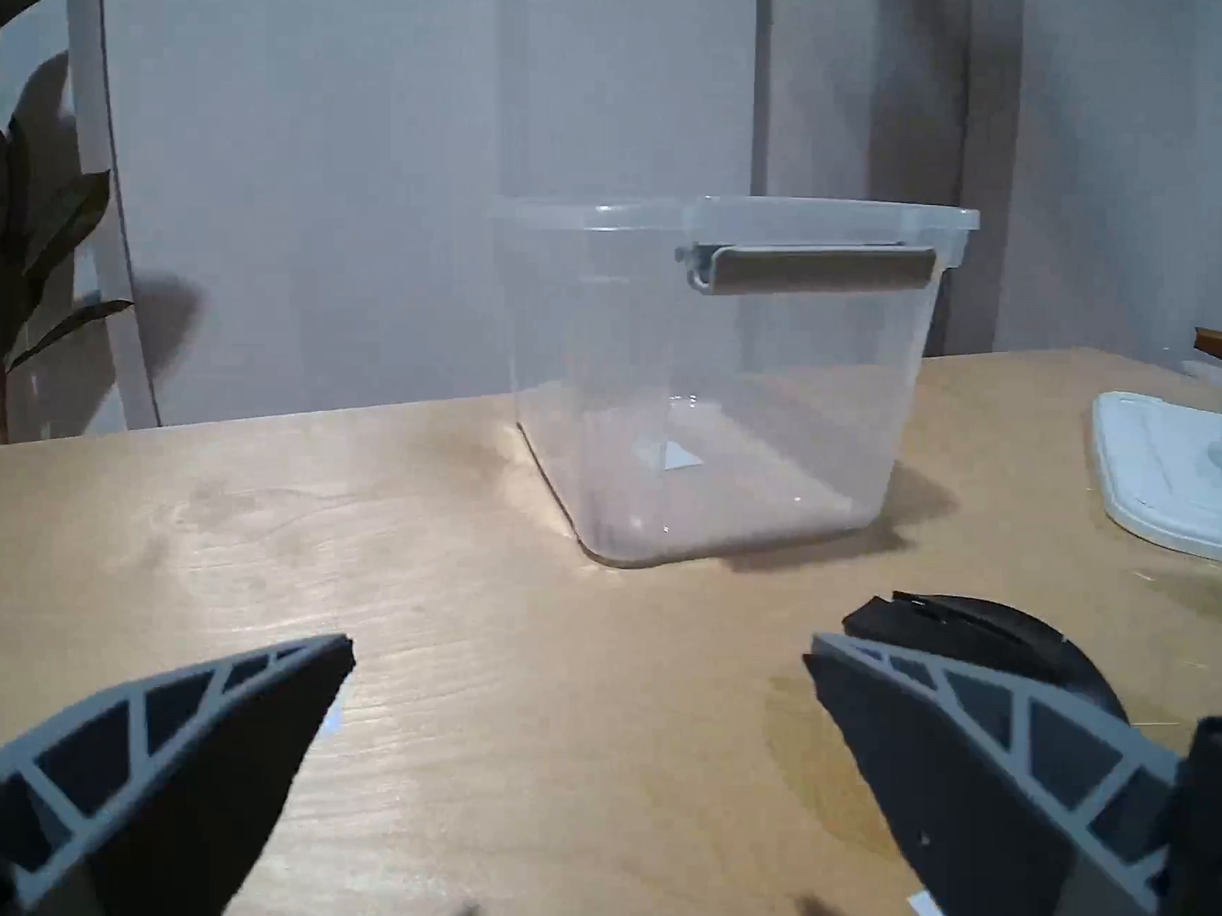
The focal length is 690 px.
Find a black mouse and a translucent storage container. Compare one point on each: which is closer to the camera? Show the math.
Black mouse: at (969, 629), depth: about 22.0 cm
Translucent storage container: at (716, 355), depth: about 28.8 cm
Comparison: 22.0 < 28.8
Closer: black mouse
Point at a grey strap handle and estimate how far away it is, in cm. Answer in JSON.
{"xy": [855, 267], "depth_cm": 25.9}
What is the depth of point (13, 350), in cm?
109.6
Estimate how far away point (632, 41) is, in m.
1.299
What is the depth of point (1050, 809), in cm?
6.3
